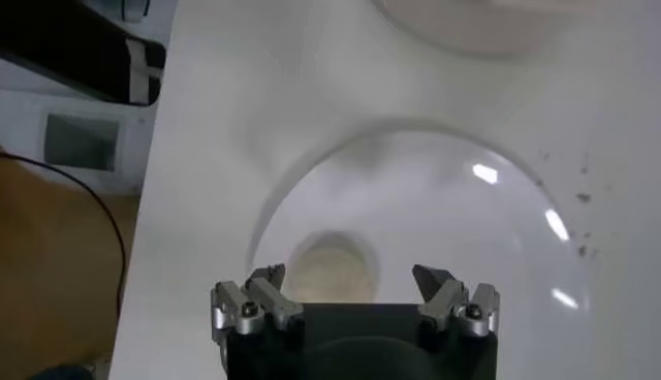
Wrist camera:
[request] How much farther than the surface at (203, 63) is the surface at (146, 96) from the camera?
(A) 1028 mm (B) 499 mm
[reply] (B) 499 mm
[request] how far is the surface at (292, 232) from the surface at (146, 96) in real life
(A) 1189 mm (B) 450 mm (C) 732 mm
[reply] (C) 732 mm
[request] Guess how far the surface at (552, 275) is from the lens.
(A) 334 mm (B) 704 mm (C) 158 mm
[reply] (A) 334 mm
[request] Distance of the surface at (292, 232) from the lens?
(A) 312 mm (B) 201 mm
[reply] (A) 312 mm
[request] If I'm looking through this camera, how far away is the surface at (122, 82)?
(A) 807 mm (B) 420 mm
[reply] (A) 807 mm
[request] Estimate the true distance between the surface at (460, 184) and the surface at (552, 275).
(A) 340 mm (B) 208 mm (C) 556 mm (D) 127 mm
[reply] (D) 127 mm
